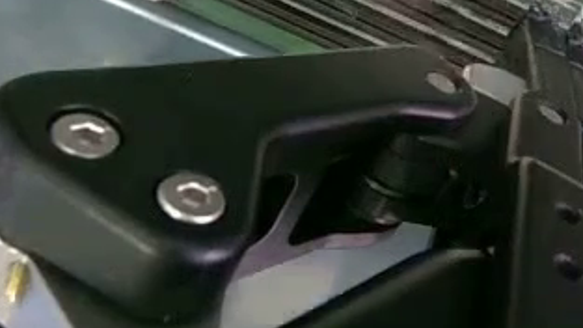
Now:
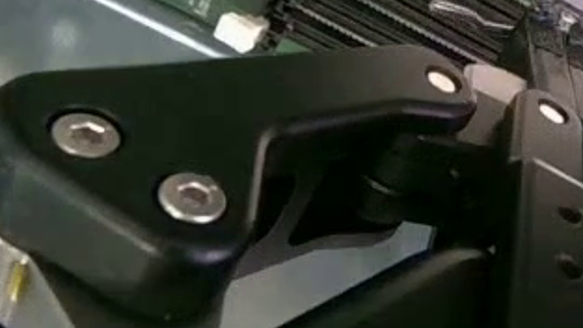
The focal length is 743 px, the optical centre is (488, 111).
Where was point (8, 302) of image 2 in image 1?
on the gripper
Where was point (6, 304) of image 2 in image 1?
on the gripper
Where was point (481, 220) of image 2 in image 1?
on the gripper
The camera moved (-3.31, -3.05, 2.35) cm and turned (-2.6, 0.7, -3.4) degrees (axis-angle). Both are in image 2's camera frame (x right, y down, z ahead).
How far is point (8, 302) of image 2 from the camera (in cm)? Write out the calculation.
Match in image 1: it moves with the camera, so can't triangulate
Depth ≈ 7.3 cm
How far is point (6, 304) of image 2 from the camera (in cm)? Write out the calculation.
Match in image 1: it moves with the camera, so can't triangulate
Depth ≈ 7.4 cm
